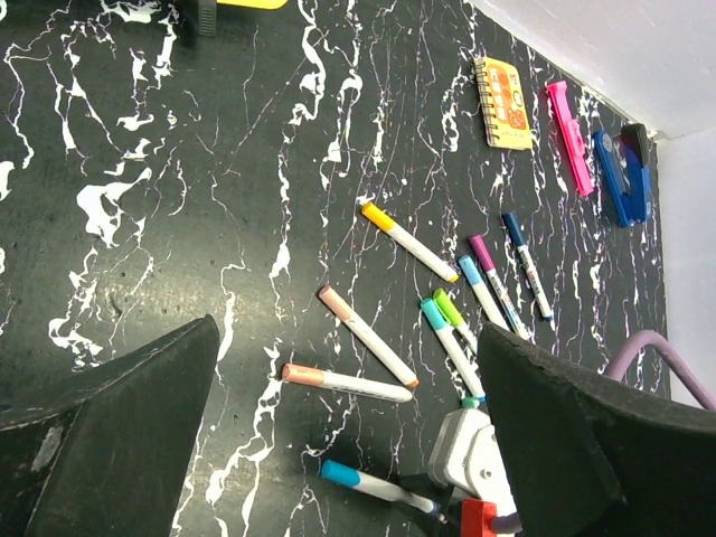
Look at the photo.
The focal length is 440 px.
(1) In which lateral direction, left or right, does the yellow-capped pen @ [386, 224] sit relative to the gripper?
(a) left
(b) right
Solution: (b) right
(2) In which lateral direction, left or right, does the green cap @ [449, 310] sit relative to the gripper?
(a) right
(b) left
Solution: (a) right
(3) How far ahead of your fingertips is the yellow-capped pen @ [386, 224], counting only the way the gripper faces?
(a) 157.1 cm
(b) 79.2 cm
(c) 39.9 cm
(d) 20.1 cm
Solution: (d) 20.1 cm
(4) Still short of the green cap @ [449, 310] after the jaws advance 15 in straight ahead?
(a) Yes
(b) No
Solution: (b) No
